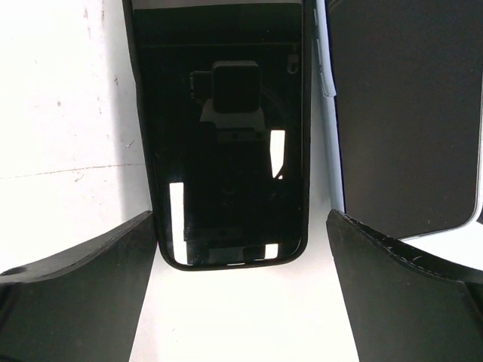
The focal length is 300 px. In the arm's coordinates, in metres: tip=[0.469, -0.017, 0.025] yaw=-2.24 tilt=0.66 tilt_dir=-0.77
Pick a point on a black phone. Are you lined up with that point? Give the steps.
Black phone: at (227, 136)
Spot straight below the gripper: (242, 216)
Offset right in the picture ~ -0.007 m
Offset up in the picture ~ 0.041 m
Picture right, in the arm's axes = (cos(yaw), sin(yaw)) = (cos(-2.24), sin(-2.24)) = (-0.620, -0.784)
Picture up, in the arm's axes = (-sin(yaw), cos(yaw)) = (0.784, -0.620)
Move = offset right * picture right + offset up * picture up = -0.007 * (-0.620, -0.784) + 0.041 * (0.784, -0.620) = (0.036, -0.020) m
New position = tip + move = (0.469, -0.017) + (0.036, -0.020) = (0.505, -0.037) m
Length of the move = sqrt(0.036**2 + (-0.020)**2) = 0.041 m
Lined up (within 0.02 m)? 0.041 >= 0.02, so no
